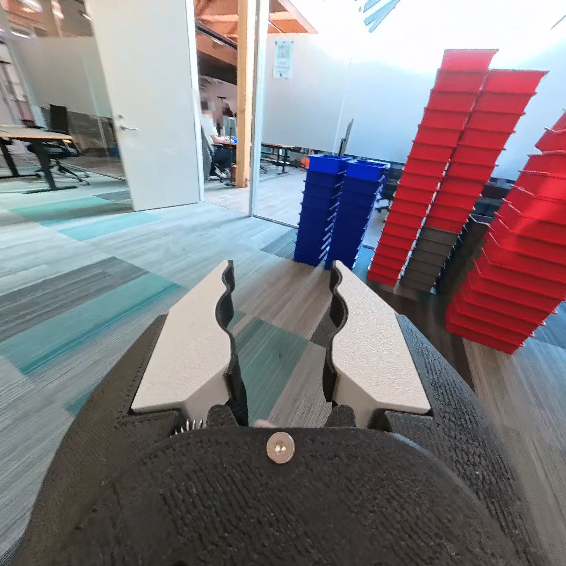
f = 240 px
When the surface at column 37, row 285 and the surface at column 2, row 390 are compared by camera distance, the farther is the surface at column 37, row 285.
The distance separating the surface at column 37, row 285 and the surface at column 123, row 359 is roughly 225 cm.
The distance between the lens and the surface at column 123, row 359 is 7 cm.
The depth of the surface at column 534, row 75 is 132 cm.
